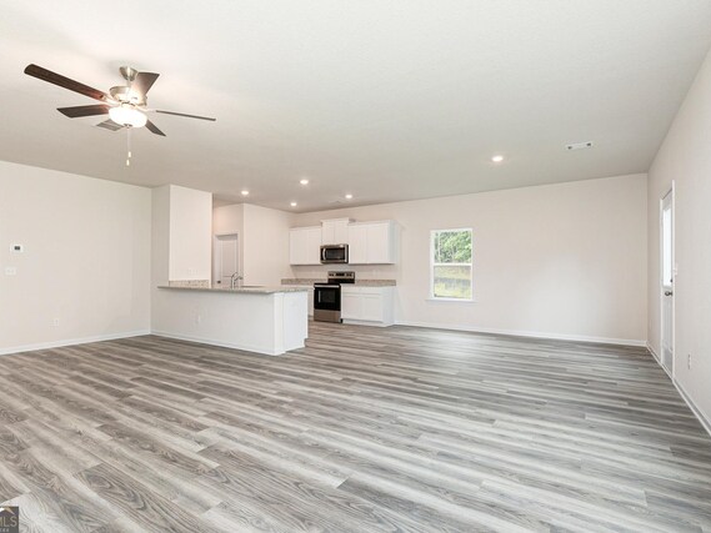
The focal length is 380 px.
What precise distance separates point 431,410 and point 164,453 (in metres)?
2.06

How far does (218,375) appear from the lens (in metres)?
4.23

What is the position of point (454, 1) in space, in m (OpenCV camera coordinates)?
(0.55, -1.50, 2.16)

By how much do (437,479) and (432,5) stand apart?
2706 millimetres

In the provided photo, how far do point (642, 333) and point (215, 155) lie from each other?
686cm

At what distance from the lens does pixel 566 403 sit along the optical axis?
3.45 metres

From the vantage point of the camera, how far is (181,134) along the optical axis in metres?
4.10

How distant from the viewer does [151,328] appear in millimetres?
6834

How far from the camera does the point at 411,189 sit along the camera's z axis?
7023 millimetres

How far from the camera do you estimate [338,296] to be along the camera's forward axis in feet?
27.9

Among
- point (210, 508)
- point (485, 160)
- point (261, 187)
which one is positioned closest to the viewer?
point (210, 508)

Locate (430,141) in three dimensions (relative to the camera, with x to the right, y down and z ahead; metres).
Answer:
(0.87, -1.47, 4.48)

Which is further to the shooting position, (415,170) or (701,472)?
(415,170)

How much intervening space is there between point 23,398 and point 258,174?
3.98m

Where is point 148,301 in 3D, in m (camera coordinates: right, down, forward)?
(-3.85, 0.65, 6.85)

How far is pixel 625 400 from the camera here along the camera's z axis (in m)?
3.58

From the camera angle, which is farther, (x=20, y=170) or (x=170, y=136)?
(x=20, y=170)

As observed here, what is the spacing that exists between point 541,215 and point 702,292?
4088mm

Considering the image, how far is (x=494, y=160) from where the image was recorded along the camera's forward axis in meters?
5.24

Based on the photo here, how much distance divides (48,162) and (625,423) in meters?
7.30

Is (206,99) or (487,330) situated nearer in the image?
(206,99)

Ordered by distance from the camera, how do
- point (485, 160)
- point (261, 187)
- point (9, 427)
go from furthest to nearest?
point (261, 187), point (485, 160), point (9, 427)

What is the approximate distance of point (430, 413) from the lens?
3157 mm
